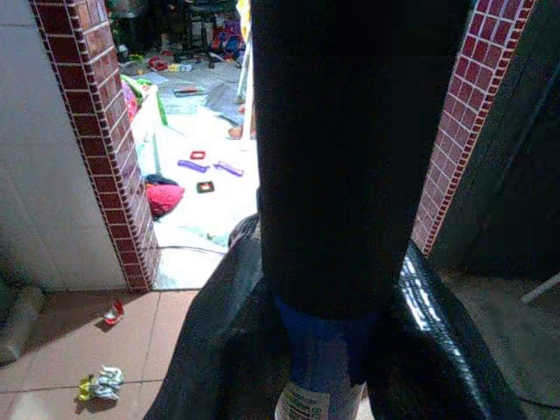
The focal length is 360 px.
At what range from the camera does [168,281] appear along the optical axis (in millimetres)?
1115

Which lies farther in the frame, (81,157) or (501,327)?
(501,327)

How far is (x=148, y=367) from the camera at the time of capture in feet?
2.949

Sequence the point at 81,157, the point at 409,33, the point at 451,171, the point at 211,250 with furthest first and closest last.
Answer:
the point at 211,250 > the point at 451,171 > the point at 81,157 > the point at 409,33

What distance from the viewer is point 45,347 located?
927mm

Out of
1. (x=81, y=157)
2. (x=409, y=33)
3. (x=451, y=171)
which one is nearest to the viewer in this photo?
(x=409, y=33)

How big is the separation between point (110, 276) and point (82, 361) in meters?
0.235

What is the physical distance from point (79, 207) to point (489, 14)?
1094mm

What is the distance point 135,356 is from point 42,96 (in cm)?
65.4

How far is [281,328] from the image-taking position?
62 mm

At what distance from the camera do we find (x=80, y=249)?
38.40 inches

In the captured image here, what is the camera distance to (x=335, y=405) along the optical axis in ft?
0.247

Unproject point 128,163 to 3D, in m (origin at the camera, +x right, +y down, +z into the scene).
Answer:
(-0.389, -0.105, 0.909)

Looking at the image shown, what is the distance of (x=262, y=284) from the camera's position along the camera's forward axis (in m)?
0.063

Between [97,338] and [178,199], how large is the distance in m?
0.605

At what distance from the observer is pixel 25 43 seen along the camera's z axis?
67.5 cm

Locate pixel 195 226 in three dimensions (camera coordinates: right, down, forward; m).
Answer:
(-0.317, 0.082, 1.329)

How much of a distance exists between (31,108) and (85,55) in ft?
0.590

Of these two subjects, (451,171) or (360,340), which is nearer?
(360,340)

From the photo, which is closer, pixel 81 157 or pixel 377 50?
pixel 377 50

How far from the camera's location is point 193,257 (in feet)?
3.937

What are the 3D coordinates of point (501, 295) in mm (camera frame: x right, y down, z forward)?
(692, 286, 1112)

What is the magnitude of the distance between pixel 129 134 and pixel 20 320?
22.16 inches
